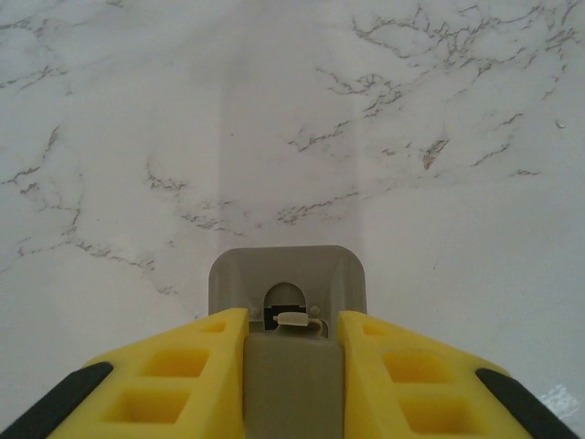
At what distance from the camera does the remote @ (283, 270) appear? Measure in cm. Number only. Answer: 10.6
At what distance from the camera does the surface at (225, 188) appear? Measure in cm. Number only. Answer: 13.4
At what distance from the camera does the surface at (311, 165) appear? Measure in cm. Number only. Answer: 13.4
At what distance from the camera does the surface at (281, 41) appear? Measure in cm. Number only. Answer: 14.6
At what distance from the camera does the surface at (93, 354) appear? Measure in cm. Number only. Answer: 12.4
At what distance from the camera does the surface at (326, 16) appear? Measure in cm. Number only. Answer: 14.7
